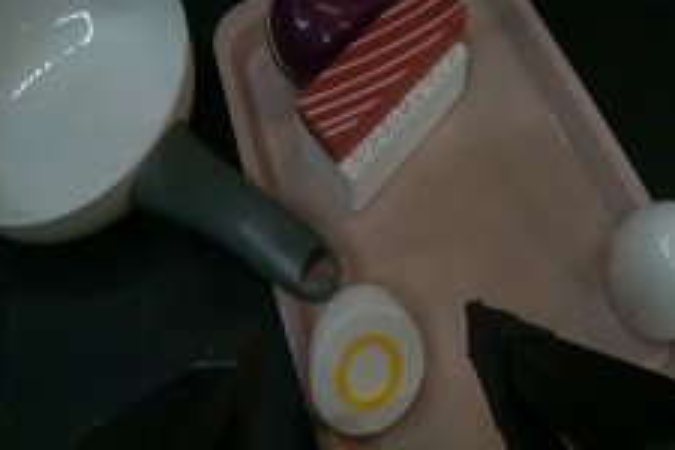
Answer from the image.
| the pink tray range from camera (cm) | 19.8 |
| the cake slice size along longest axis (cm) | 7.5 |
| farther one between the white saucepan and the cake slice | white saucepan |
